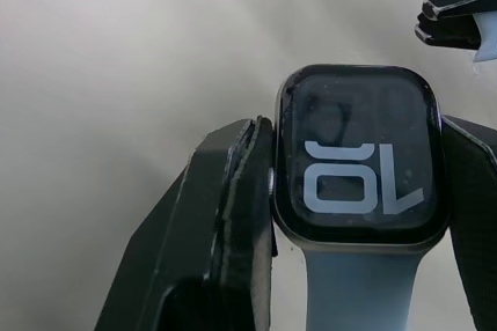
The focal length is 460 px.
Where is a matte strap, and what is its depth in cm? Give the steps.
Pixel: (359, 293)
Edges: (307, 315), (407, 317)
Apparent size = √((407 - 307)² + (317 - 315)²) = 100 px
Physical size ≈ 2.0 cm
Distance from the camera = focal length · physical size / apparent size = 460 · 2.0 / 100 = 9.2 cm
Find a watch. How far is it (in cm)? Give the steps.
Pixel: (359, 199)
Edges: (277, 222), (446, 222)
Apparent size = 446 - 277 = 169 px
Physical size ≈ 3.1 cm
Distance from the camera = focal length · physical size / apparent size = 460 · 3.1 / 169 = 8.4 cm
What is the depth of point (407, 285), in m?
0.087
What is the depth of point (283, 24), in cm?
17.4
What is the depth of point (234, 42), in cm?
15.6
